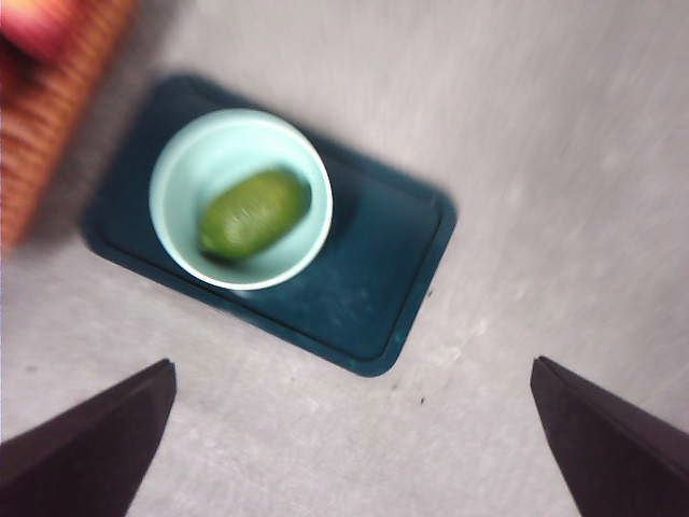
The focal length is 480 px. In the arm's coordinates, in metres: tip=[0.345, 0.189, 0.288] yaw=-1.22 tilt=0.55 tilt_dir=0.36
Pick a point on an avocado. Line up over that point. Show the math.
Avocado: at (254, 213)
Going straight down, the gripper lands at: (353, 354)
Gap right in the picture ≈ -0.069 m
Gap up in the picture ≈ 0.096 m
Picture right, in the arm's axes = (cos(yaw), sin(yaw)) = (cos(-1.22), sin(-1.22)) = (0.344, -0.939)
Picture up, in the arm's axes = (-sin(yaw), cos(yaw)) = (0.939, 0.344)
Move = gap right * picture right + gap up * picture up = -0.069 * (0.344, -0.939) + 0.096 * (0.939, 0.344) = (0.066, 0.098) m
New position = tip + move = (0.345, 0.189) + (0.066, 0.098) = (0.411, 0.287) m
Distance to move = sqrt(0.066^2 + 0.098^2) = 0.118 m
Lined up before moving (within 0.02 m)? 0.118 >= 0.02, so no
